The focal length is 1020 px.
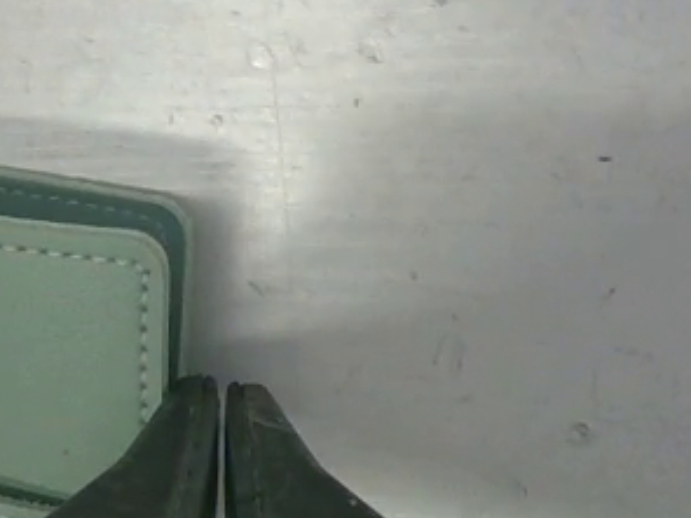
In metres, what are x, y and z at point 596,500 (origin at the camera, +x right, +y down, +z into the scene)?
(0.036, 0.035, 0.152)

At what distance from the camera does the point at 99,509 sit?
0.09 metres

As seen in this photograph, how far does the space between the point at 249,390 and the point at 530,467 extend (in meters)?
0.04

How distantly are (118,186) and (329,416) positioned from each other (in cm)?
4.7

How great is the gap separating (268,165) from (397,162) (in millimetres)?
18

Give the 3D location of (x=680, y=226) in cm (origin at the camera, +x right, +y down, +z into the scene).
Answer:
(4.2, -0.4, 13.5)

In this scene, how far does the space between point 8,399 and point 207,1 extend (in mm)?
63

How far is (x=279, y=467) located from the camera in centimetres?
10.4

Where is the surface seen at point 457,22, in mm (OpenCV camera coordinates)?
(14, -30, 131)

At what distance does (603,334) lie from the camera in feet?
0.47

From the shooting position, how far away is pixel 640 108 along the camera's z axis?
5.14 inches

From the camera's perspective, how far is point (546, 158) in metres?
0.14

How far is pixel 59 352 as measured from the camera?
0.456ft

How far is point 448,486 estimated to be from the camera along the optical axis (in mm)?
156

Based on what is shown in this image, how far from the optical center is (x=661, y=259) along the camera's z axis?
0.450ft

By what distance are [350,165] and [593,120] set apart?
0.03m

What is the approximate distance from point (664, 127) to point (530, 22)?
0.02 meters

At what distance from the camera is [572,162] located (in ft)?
0.44
